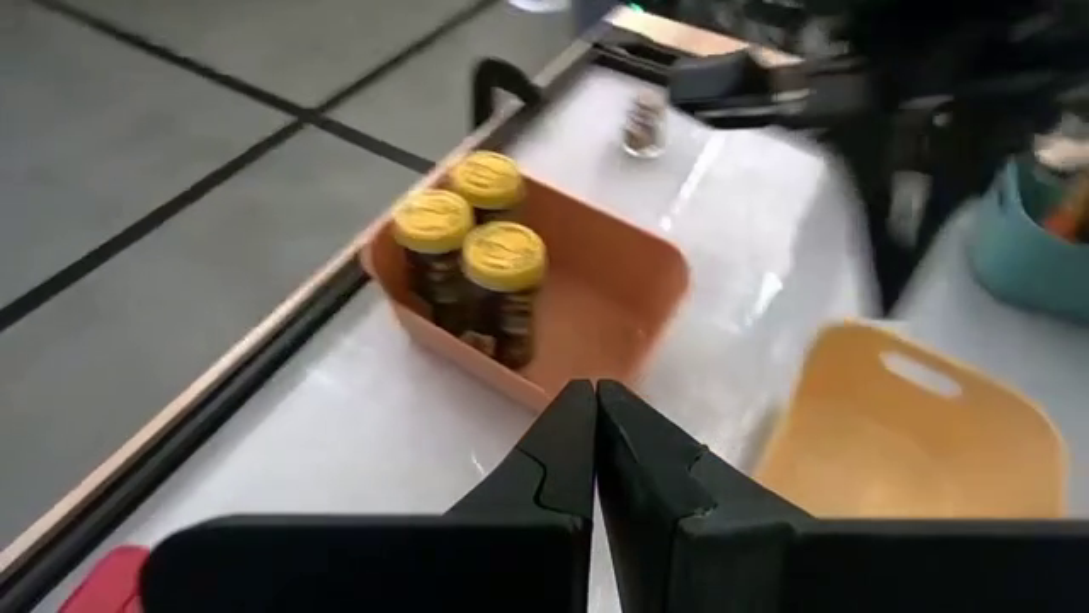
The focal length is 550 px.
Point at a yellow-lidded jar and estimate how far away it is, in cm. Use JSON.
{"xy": [485, 176], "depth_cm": 37.7}
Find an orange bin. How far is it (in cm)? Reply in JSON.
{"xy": [615, 288], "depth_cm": 44.4}
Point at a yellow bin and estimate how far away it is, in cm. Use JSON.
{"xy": [909, 441], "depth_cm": 38.6}
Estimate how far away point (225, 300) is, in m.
1.489
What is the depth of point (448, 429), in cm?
38.3
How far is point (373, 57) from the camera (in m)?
2.308
